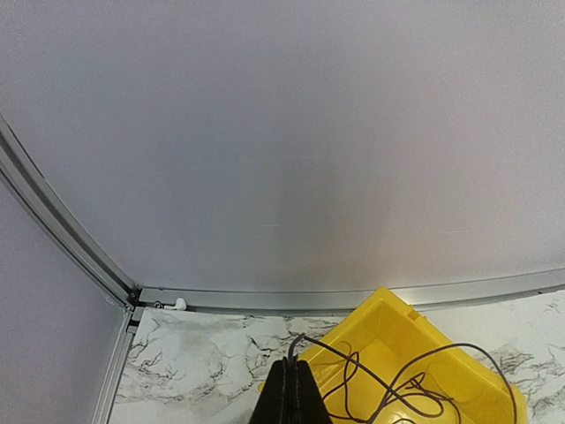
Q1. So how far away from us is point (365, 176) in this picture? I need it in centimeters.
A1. 20.2 centimeters.

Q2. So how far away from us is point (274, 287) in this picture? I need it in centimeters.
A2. 32.5 centimeters.

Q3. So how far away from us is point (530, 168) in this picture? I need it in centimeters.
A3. 17.0 centimeters.

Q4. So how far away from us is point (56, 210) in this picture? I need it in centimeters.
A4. 26.0 centimeters.

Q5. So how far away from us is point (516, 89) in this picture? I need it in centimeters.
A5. 13.4 centimeters.

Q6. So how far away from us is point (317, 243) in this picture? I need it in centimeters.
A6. 26.1 centimeters.

